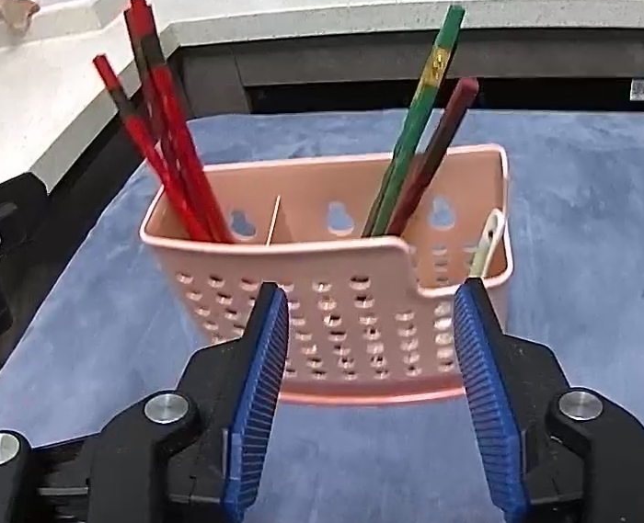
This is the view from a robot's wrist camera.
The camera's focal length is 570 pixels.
> Using depth, how far is point (311, 99) from point (199, 471)?
a: 78.3 centimetres
b: 46.7 centimetres
a
> how far between point (471, 515) and point (305, 312)
a: 32.7 centimetres
b: 70.7 centimetres
c: 15.2 centimetres
d: 152.6 centimetres
c
> hey which is further back, point (305, 312) or point (199, 471)
a: point (199, 471)
b: point (305, 312)
b
> i need the depth for point (520, 215)
a: 44.5 centimetres
b: 26.4 centimetres
c: 126.4 centimetres
d: 75.0 centimetres
a
